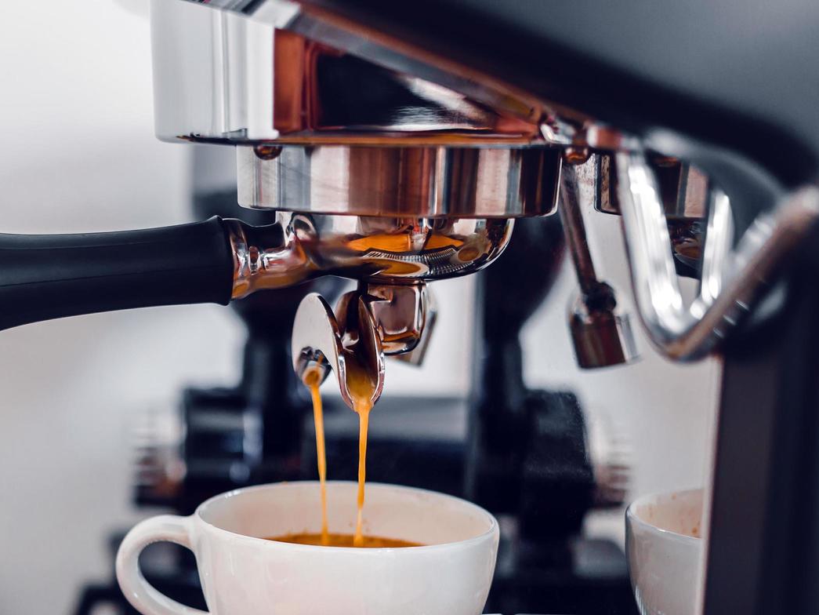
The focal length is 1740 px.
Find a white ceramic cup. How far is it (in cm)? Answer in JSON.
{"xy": [327, 589], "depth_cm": 47.1}
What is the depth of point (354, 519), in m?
0.550
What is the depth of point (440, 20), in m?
0.355
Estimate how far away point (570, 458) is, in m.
0.527
